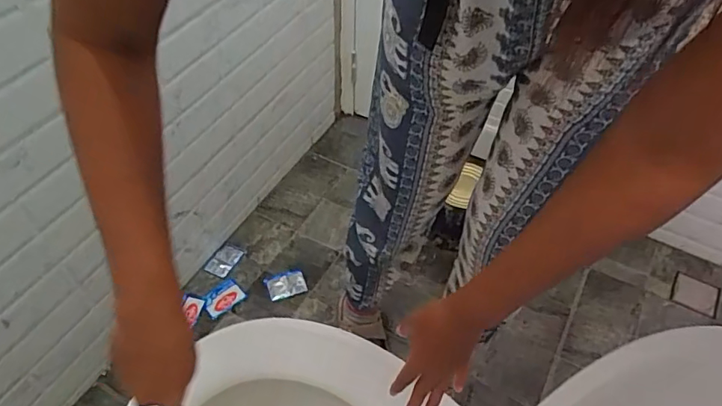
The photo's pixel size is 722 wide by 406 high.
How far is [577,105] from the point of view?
1.677 ft

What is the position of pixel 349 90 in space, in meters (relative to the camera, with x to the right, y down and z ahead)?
(-0.033, -0.325, 1.508)

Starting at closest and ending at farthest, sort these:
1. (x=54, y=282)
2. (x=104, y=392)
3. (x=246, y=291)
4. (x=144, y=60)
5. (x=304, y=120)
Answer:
(x=144, y=60) < (x=54, y=282) < (x=104, y=392) < (x=246, y=291) < (x=304, y=120)

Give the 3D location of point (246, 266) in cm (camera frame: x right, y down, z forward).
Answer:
(-27.0, 15.0, 121.7)

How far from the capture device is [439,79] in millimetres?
563

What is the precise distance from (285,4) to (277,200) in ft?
1.580

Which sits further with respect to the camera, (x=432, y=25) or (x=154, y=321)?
(x=432, y=25)

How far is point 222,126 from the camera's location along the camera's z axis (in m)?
1.075

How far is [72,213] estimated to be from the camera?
81.8cm

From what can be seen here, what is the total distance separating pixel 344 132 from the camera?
154.7 centimetres

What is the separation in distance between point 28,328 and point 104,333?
0.601 ft

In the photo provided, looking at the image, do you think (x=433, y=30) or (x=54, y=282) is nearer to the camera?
(x=433, y=30)

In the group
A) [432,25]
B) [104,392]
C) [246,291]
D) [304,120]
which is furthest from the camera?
[304,120]

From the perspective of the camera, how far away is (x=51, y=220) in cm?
78.5

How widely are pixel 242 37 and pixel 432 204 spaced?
562mm

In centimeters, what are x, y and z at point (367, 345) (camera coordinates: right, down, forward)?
(0.9, 19.8, 71.5)

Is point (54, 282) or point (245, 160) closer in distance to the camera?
point (54, 282)

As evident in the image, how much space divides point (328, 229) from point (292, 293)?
0.206 meters

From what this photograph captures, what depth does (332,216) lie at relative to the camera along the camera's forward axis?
4.376 ft

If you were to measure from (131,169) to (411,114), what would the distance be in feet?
1.110

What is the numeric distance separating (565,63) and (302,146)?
1.026 m

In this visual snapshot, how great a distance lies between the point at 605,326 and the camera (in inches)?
45.53

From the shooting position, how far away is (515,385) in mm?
1072
